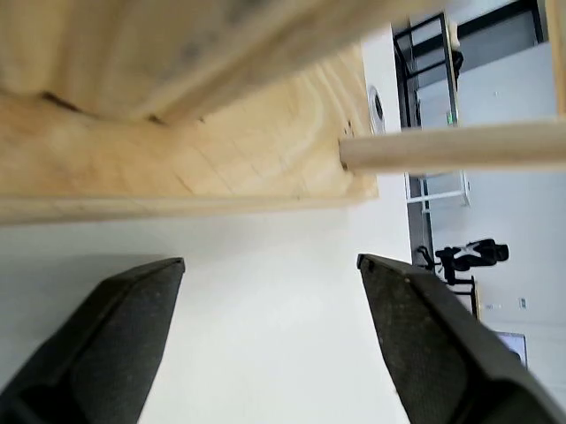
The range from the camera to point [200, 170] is 9.2 centimeters.
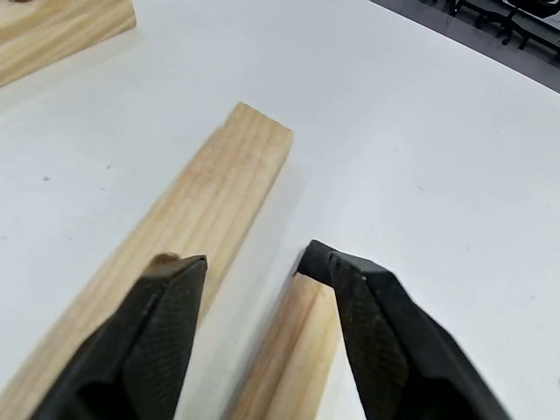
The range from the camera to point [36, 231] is 11.3 centimeters.
